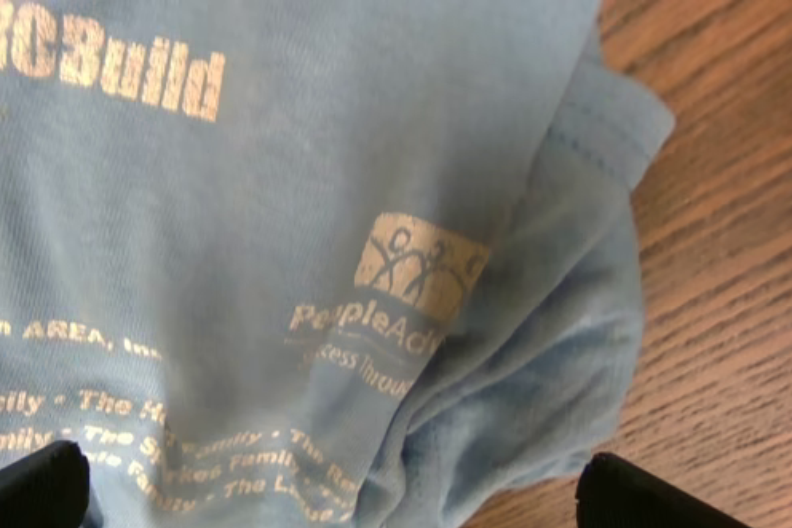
1. sideways offset the T-shirt located at (141, 160) vs gripper
[A] left: 1.6 inches
[B] right: 1.6 inches
A
2. Moving forward 2 inches along where it's aimed, does the hand stay short of the T-shirt located at (141, 160)?
[A] No
[B] Yes
A
3. Up or down relative to the camera picture to get the arm pointing at the T-shirt located at (141, 160)?
[A] up
[B] down
A
